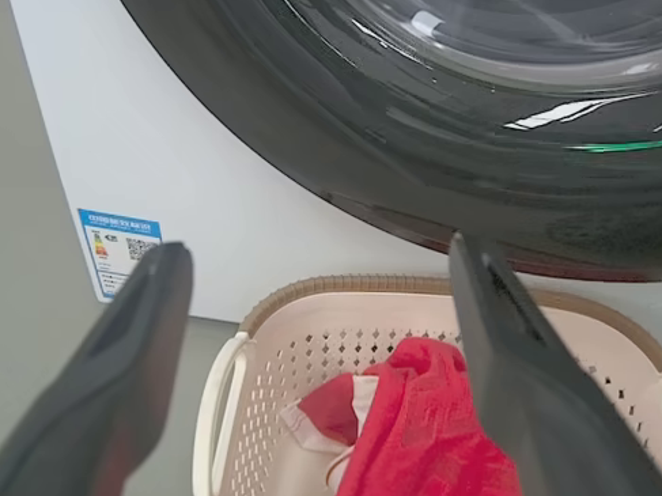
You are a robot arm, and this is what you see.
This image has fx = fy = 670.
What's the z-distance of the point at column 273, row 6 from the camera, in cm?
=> Approximately 32.2 cm
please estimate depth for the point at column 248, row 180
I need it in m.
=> Approximately 0.434 m
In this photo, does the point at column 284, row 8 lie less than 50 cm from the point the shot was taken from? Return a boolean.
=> True
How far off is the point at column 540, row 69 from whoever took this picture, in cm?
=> Approximately 34.2 cm
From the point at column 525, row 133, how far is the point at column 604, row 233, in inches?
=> Approximately 2.9 in
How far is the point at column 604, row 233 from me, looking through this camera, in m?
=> Approximately 0.368 m
